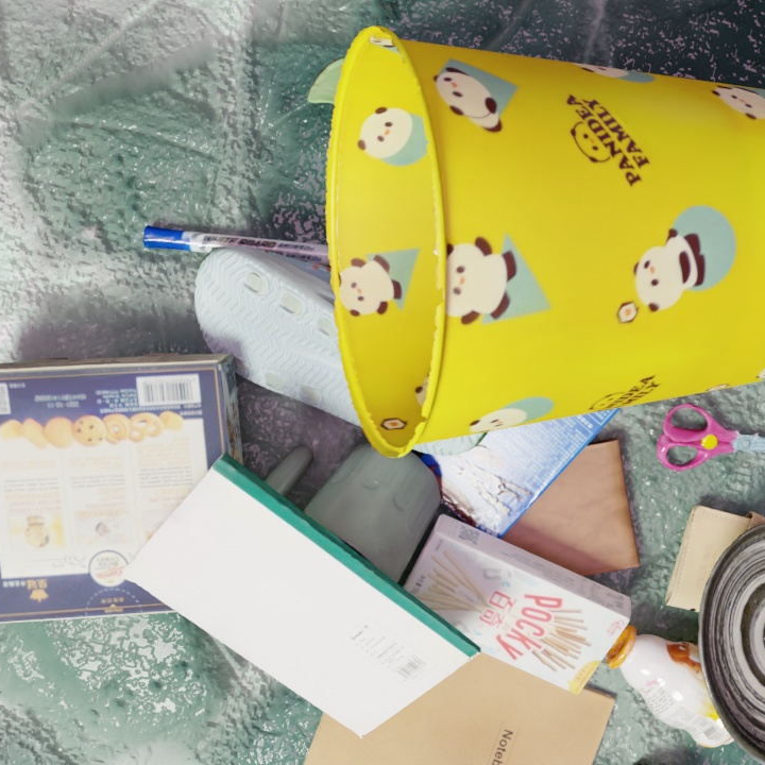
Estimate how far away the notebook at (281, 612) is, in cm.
65.1
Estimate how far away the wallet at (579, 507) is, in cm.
74.9
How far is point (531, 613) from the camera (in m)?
0.708
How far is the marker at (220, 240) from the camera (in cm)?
73.3
